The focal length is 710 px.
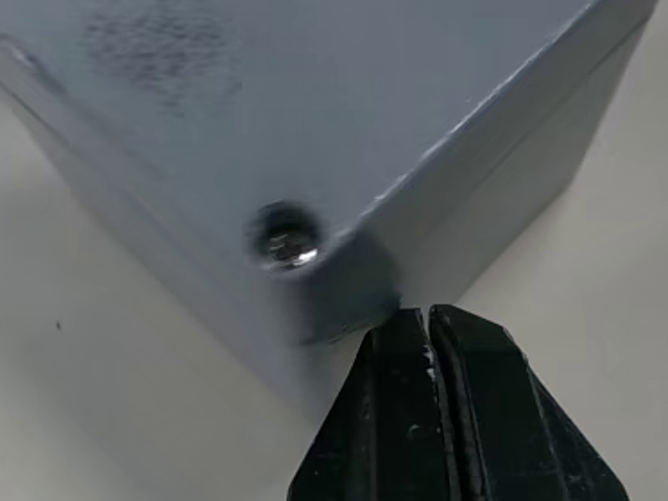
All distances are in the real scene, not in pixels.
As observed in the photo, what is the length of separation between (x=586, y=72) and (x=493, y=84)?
1.16 inches

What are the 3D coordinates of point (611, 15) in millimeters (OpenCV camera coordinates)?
(38, -32, 95)

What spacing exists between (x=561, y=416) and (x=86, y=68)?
0.07m

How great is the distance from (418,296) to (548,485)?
4.8 centimetres

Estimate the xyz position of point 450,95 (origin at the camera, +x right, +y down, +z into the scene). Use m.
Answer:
(0.013, -0.017, 0.077)

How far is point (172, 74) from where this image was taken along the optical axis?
8.4cm

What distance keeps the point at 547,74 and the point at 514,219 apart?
41 mm

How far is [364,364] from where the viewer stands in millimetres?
80

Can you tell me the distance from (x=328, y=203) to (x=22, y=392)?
0.308 ft

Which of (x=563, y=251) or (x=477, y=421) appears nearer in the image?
(x=477, y=421)

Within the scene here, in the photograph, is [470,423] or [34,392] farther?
[34,392]

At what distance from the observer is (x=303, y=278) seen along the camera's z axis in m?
0.07

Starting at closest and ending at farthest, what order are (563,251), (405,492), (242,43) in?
1. (405,492)
2. (242,43)
3. (563,251)

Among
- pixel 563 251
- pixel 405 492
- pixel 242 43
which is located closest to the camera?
pixel 405 492

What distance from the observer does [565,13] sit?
85 millimetres

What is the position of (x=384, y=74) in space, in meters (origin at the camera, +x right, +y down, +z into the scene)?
(0.006, -0.020, 0.079)

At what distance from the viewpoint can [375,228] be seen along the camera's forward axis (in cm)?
7.4

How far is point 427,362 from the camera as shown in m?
0.08

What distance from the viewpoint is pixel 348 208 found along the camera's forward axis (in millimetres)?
71

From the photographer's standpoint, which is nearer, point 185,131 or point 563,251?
point 185,131

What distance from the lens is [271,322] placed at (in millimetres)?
82

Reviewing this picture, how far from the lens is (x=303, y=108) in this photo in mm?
78

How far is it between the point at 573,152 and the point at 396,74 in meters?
0.06
